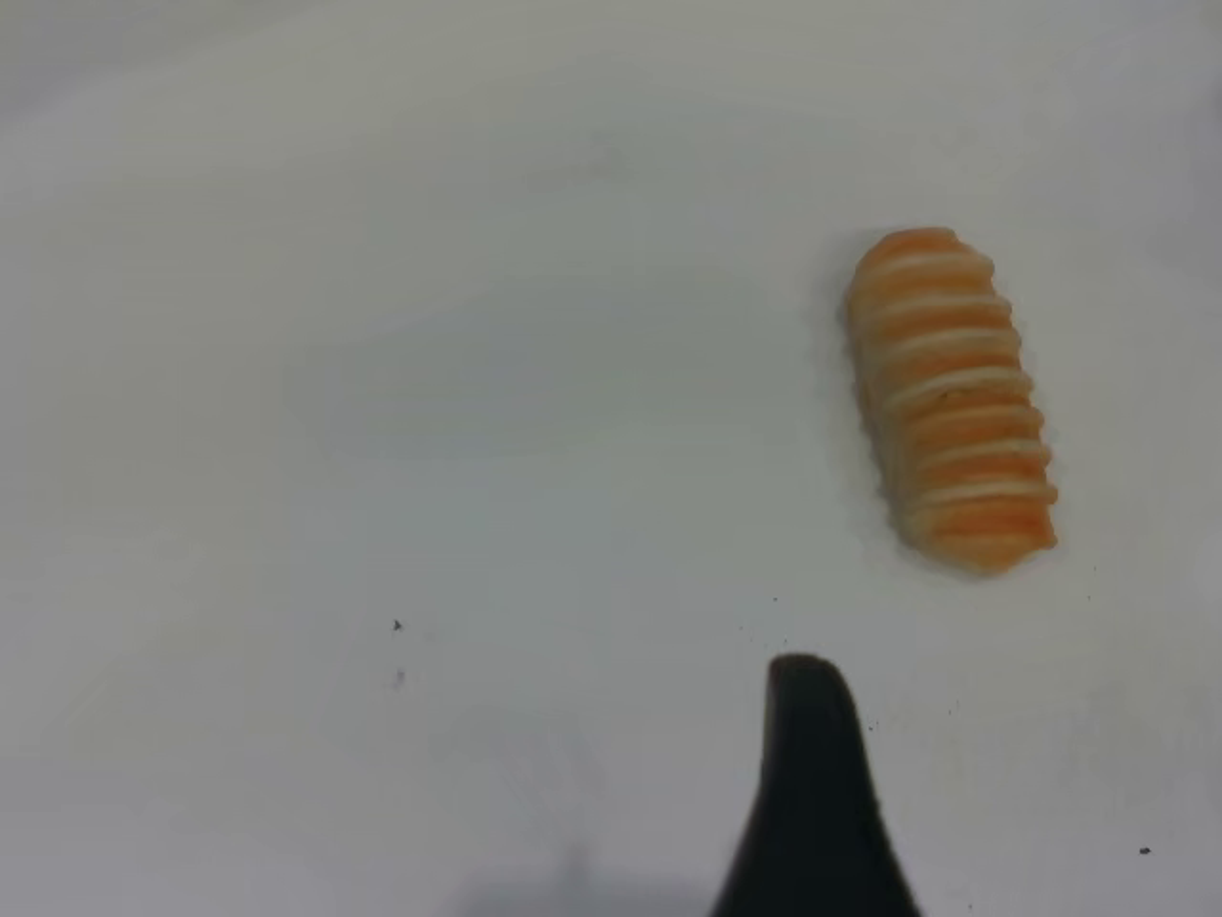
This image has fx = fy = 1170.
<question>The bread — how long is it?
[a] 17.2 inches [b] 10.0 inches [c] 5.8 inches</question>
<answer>c</answer>
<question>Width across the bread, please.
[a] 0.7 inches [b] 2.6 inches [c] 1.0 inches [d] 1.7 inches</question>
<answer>b</answer>
